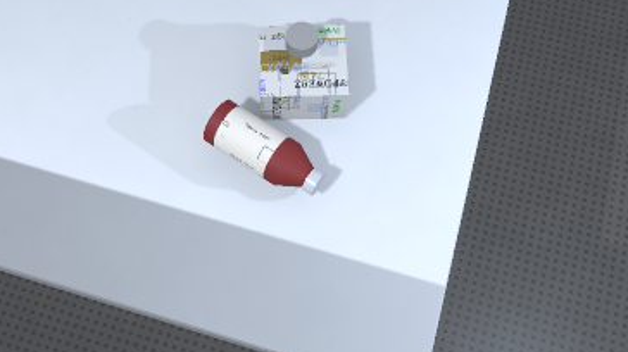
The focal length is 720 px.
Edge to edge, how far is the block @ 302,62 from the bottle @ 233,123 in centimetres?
1.2 centimetres
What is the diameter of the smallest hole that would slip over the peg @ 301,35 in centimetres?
3.8 centimetres
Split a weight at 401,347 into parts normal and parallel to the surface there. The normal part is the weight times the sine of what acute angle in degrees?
90 degrees
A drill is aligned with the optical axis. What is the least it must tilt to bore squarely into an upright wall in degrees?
68 degrees
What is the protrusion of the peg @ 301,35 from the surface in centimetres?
1.9 centimetres
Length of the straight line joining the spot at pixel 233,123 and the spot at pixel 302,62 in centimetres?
10.9 centimetres
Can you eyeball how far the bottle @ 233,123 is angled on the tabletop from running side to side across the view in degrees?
34 degrees
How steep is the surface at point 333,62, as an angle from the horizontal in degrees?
0 degrees
